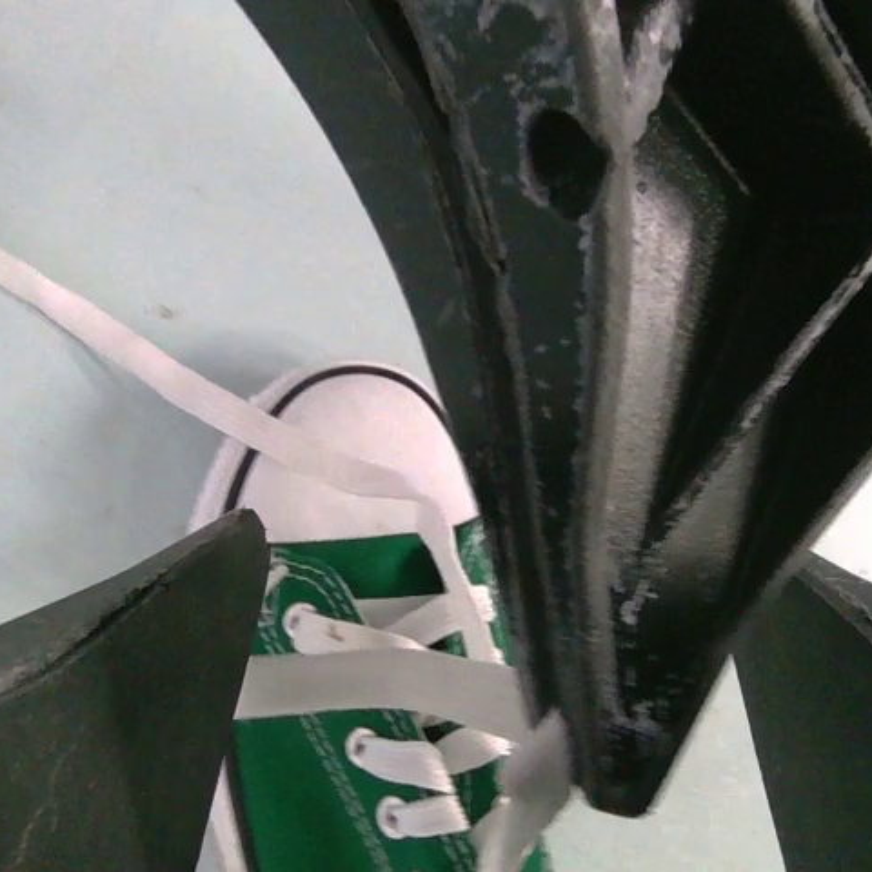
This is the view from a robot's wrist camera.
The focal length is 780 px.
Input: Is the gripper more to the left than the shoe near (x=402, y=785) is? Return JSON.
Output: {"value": false}
